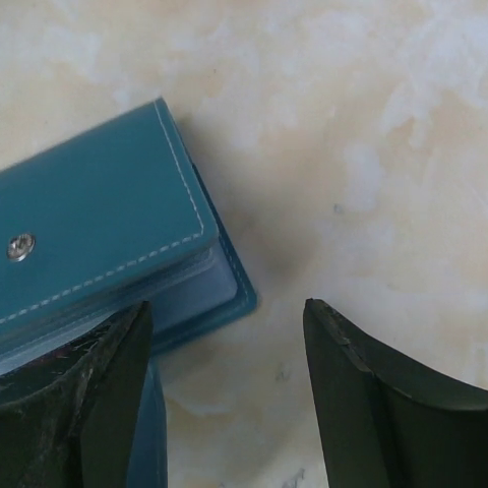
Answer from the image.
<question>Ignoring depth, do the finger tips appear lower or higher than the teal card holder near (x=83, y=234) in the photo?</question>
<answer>In the photo, the finger tips appear lower than the teal card holder near (x=83, y=234).</answer>
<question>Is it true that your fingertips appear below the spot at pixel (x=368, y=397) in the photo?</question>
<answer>No.</answer>
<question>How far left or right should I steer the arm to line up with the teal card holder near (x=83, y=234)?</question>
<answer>My estimate is 4.1 cm to the left.</answer>
